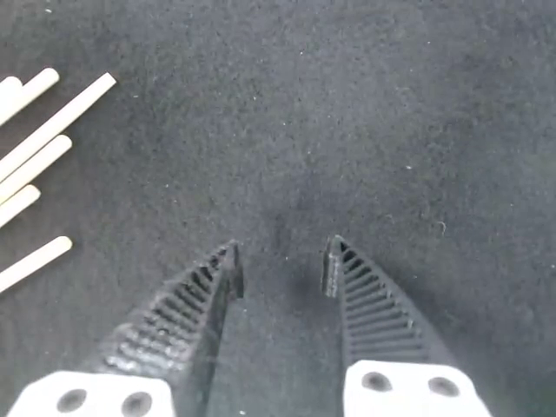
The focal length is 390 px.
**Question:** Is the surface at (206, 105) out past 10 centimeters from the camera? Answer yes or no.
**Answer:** Yes.

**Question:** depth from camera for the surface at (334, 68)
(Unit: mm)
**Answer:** 151

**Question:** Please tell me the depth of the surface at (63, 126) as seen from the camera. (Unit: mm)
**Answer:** 156

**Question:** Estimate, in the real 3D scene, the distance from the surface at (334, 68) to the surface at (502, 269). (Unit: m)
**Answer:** 0.095

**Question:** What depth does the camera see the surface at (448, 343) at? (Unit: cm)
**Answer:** 13.7

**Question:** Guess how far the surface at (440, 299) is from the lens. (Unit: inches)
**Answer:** 5.5

